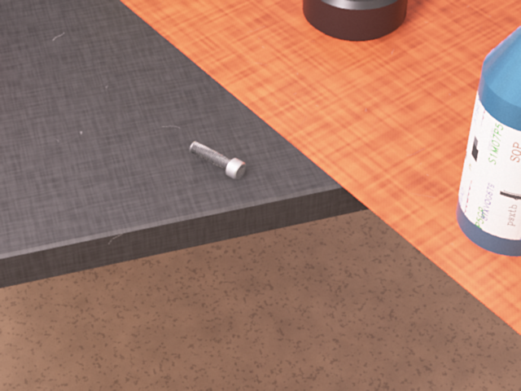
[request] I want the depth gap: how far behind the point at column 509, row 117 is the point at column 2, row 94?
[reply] 17.3 cm
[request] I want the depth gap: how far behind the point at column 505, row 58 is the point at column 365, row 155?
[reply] 13.3 cm
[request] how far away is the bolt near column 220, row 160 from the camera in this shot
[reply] 72.2 cm
